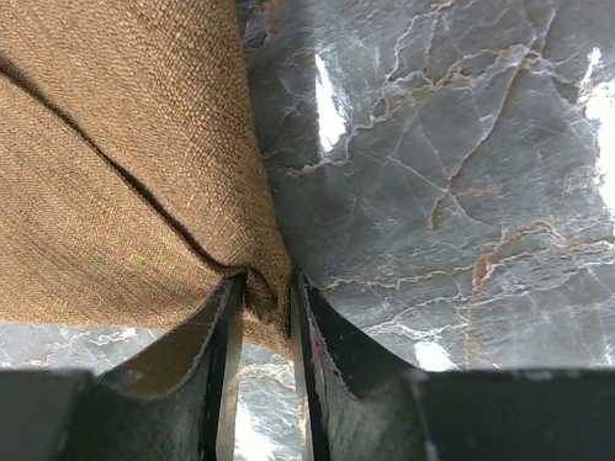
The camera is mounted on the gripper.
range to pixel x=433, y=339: 6 inches
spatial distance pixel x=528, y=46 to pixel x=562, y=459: 3 inches
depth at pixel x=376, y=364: 3 inches
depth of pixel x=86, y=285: 7 inches
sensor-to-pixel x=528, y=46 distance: 4 inches
